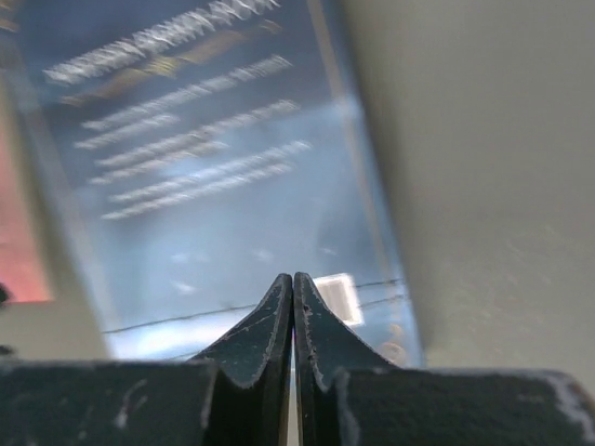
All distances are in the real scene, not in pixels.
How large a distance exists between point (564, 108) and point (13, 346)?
0.314 metres

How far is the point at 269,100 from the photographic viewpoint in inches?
6.48

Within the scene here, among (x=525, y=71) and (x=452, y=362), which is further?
(x=452, y=362)

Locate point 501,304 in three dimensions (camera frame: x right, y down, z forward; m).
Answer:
(0.085, 0.034, 0.175)

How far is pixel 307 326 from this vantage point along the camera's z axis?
0.095m

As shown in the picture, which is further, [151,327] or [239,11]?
[151,327]

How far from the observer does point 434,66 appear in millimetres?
161

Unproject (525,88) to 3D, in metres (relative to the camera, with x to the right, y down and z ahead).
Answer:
(0.085, -0.050, 0.155)

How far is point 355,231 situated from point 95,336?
165 millimetres

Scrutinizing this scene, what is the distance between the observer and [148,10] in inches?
6.52

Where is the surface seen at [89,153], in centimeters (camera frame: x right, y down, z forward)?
(-9.1, -3.1, 18.6)

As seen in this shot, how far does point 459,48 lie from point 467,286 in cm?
9.5

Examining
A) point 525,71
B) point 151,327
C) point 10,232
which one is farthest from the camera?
point 10,232

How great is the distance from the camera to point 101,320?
0.676ft

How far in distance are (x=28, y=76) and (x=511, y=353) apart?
24.0 cm

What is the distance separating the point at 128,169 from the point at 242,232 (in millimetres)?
57

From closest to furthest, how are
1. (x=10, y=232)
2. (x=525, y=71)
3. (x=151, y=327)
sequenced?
(x=525, y=71)
(x=151, y=327)
(x=10, y=232)

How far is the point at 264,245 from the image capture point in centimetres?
17.9

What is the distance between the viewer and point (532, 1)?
14.8 centimetres

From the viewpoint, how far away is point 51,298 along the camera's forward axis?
24.0 centimetres

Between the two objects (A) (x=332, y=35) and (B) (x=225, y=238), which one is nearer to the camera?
(A) (x=332, y=35)

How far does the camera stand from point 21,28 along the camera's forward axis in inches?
7.07

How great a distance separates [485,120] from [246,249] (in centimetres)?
10.8
